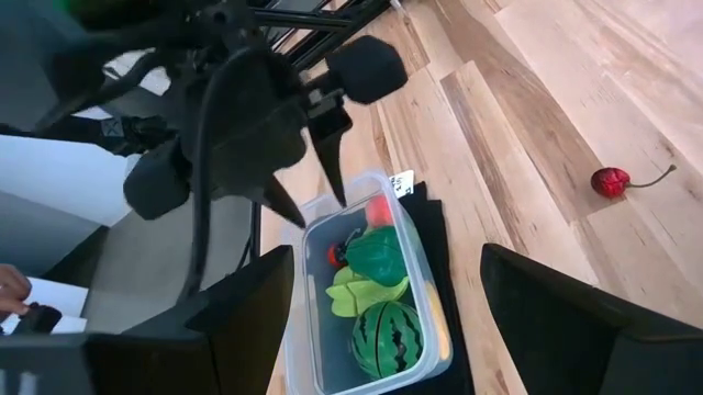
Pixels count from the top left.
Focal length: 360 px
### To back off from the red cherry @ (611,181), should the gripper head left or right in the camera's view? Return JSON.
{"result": "left"}

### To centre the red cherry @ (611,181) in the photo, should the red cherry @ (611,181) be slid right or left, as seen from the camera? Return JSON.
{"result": "left"}

